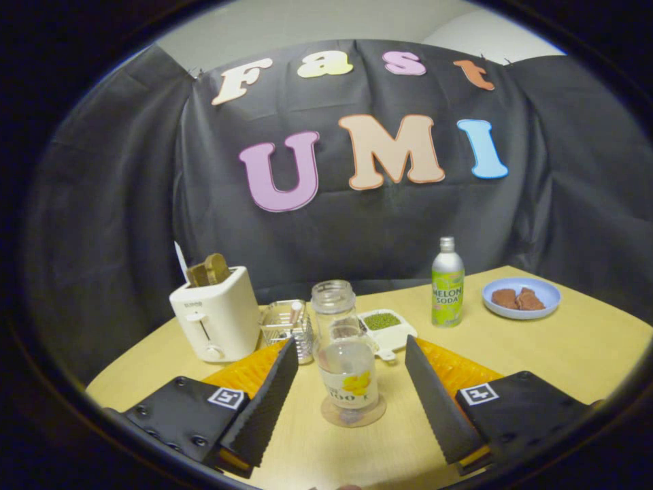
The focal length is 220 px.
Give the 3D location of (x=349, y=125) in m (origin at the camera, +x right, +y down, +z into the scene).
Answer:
(0.065, -0.474, 0.665)

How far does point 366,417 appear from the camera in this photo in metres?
0.18

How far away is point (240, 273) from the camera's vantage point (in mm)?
453

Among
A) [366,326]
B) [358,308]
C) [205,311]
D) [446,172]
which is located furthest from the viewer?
[446,172]

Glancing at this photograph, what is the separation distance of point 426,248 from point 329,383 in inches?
25.58

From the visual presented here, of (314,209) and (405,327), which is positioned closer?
(405,327)

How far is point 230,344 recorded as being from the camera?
327 mm

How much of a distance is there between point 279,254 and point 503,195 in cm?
87.8

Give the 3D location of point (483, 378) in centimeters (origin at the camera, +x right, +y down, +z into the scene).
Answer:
(6.9, 7.0, 6.4)

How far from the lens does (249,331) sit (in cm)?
38.2

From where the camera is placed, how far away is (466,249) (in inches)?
27.24

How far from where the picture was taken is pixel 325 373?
17.3 cm

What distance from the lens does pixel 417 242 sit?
0.71m

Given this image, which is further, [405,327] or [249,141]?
[249,141]

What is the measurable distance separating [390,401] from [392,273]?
1.844ft

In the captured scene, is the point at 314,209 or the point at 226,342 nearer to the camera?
the point at 226,342

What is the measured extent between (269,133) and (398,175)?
49.2 cm

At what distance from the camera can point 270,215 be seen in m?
0.74

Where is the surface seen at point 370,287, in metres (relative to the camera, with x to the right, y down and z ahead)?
(0.150, 0.169, 0.749)

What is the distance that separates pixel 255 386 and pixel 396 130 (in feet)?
2.74

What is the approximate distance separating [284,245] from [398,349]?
1.785ft

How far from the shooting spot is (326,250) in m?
0.74

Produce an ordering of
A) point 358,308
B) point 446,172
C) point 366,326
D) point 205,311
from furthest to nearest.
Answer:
point 446,172 → point 358,308 → point 366,326 → point 205,311
